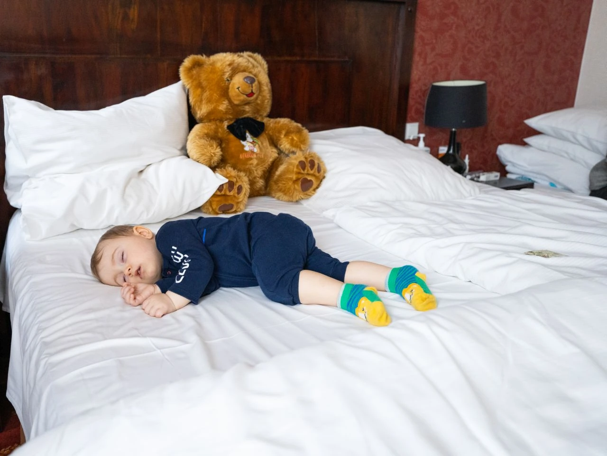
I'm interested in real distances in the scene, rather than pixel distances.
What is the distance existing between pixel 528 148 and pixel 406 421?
8.82ft

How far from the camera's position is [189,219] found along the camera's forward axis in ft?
5.04

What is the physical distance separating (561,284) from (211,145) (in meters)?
1.26

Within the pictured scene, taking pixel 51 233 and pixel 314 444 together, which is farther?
pixel 51 233

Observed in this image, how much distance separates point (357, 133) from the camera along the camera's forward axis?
2463mm

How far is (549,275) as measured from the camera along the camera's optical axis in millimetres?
1297

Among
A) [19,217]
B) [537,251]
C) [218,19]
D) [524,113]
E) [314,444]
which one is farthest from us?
[524,113]

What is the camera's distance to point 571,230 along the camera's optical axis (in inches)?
65.1

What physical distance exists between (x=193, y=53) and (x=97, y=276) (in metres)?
1.09

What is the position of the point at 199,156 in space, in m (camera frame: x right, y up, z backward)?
(-0.37, 0.26, -1.87)

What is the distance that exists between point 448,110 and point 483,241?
1.26 metres

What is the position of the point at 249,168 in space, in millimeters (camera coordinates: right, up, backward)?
(-210, 230, -2023)

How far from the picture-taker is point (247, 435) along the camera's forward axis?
2.34ft

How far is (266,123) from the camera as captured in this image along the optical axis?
7.07ft

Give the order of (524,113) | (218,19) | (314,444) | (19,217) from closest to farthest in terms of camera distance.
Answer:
(314,444) → (19,217) → (218,19) → (524,113)

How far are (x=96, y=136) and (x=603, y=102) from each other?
3.12 metres

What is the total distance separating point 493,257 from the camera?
140 centimetres

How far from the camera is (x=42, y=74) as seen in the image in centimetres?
178

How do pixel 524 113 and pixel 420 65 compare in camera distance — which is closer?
pixel 420 65

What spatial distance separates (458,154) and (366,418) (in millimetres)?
2275

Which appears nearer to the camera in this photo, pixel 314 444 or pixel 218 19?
pixel 314 444

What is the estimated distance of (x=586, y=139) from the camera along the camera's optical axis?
9.02ft

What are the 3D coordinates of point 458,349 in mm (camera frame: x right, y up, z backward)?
(272, -213, -909)
